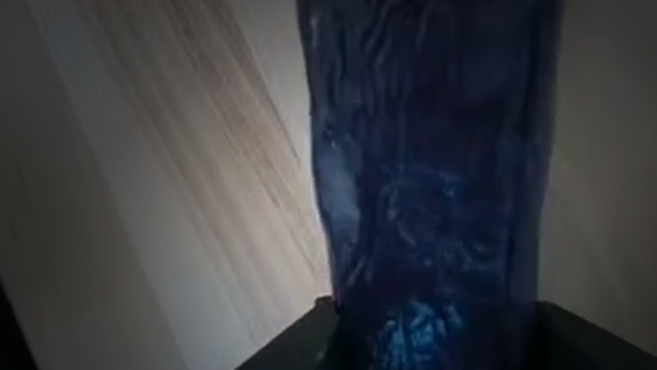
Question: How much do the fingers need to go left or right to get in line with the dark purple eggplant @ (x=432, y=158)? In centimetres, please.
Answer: Left: 0.6 centimetres.

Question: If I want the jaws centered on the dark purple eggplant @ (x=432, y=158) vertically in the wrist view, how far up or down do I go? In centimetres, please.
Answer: Up: 3.6 centimetres.

